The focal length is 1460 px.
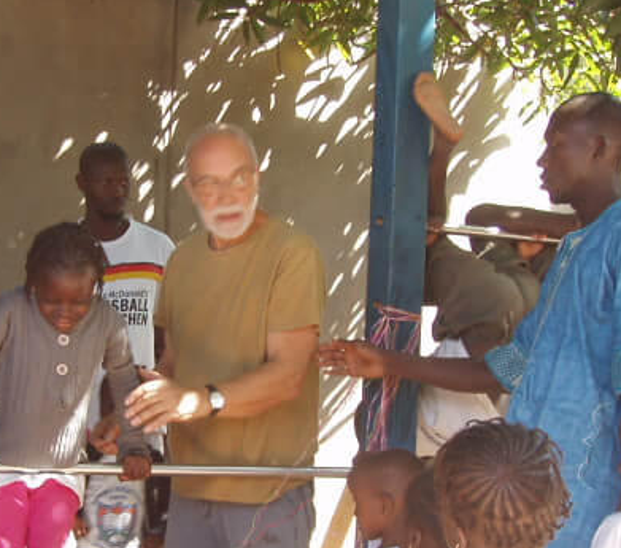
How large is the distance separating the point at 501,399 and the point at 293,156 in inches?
79.8

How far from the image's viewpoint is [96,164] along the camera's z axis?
17.6 ft

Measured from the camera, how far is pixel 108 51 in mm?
6931

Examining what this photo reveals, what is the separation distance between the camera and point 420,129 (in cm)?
410

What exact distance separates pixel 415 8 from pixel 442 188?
0.57m

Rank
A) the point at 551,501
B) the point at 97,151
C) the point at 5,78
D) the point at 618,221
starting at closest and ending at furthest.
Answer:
1. the point at 551,501
2. the point at 618,221
3. the point at 97,151
4. the point at 5,78

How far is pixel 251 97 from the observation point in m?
7.24

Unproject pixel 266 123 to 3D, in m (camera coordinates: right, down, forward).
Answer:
(-0.22, -0.75, 7.29)

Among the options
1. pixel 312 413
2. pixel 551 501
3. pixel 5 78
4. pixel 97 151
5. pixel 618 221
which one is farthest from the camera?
pixel 5 78

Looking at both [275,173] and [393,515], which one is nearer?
[393,515]

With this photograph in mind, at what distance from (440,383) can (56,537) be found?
115cm

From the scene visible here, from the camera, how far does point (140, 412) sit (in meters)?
3.74

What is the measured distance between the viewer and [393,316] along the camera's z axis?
4.03 m

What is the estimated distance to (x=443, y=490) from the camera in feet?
7.68

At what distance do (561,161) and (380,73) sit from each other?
2.67ft

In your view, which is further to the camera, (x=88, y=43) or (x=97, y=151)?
(x=88, y=43)

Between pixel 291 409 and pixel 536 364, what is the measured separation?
89 centimetres

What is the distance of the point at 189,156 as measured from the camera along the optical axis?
417 cm

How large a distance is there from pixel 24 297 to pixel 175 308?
49 centimetres

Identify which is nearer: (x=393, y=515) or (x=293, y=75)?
(x=393, y=515)

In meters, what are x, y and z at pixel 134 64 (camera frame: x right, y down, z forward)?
(-0.84, -0.99, 6.97)

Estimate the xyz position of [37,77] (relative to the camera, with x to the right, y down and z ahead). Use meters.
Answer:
(-1.27, -0.91, 6.79)

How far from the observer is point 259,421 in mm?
4094
